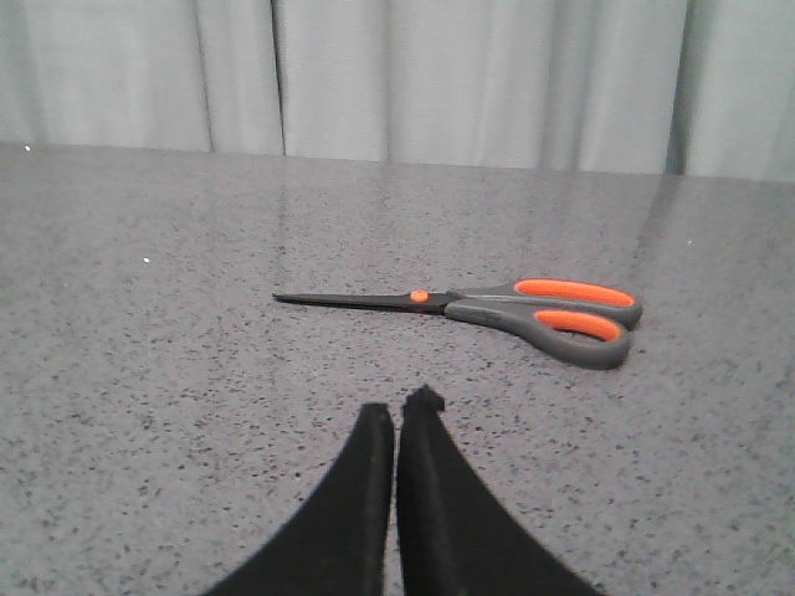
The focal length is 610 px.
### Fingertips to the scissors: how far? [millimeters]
about 226 millimeters

